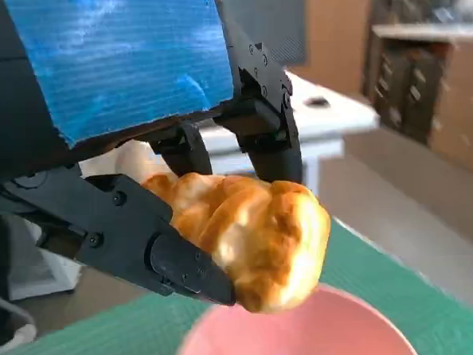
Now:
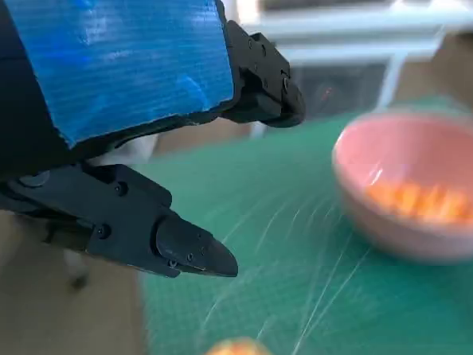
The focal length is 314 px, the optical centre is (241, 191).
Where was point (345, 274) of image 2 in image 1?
out of view
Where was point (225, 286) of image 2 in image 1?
out of view
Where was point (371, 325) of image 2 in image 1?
out of view
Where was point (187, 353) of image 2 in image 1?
out of view
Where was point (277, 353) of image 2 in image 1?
out of view
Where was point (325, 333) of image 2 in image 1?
out of view
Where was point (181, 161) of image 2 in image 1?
out of view
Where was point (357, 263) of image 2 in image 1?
out of view
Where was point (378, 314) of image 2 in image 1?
out of view
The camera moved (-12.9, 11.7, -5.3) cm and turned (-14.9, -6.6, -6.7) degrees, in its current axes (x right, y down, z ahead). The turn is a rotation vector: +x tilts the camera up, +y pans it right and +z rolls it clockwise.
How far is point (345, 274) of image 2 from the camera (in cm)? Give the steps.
Same point in image 1: out of view, so can't triangulate
Estimated depth ≈ 33.0 cm
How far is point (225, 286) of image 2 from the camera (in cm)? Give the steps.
Same point in image 1: out of view, so can't triangulate
Estimated depth ≈ 32.5 cm
